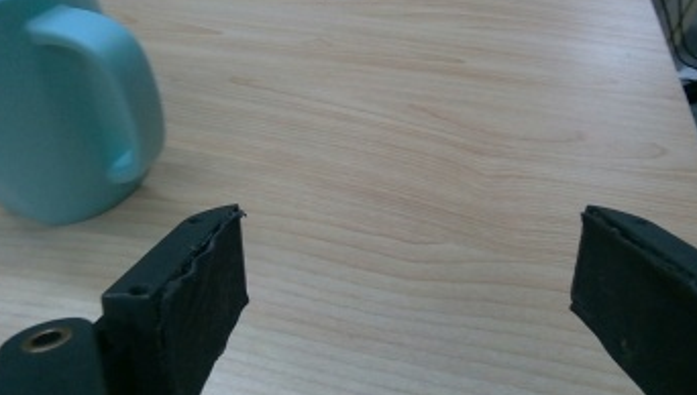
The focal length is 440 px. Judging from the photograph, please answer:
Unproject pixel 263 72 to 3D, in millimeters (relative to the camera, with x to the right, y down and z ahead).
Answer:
(-55, -82, 293)

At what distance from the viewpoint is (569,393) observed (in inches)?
5.90

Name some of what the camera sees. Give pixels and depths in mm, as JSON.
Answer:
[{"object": "mug", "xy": [35, 100], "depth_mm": 164}]

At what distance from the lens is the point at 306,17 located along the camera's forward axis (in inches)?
13.48

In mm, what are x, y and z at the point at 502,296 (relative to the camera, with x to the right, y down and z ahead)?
(63, 40, 177)

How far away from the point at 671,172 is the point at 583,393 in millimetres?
138

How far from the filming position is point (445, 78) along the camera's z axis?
0.283 m

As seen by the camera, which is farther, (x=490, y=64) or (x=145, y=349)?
(x=490, y=64)

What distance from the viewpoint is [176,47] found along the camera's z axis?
0.317 metres

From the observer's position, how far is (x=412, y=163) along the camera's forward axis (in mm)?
230

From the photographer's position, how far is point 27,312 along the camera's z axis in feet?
0.593

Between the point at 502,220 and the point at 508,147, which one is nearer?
the point at 502,220

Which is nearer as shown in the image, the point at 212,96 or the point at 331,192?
the point at 331,192

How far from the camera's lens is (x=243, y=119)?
26.0 cm

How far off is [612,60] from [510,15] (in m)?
0.086

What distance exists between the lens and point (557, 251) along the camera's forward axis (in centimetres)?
19.0

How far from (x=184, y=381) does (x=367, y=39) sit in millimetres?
289
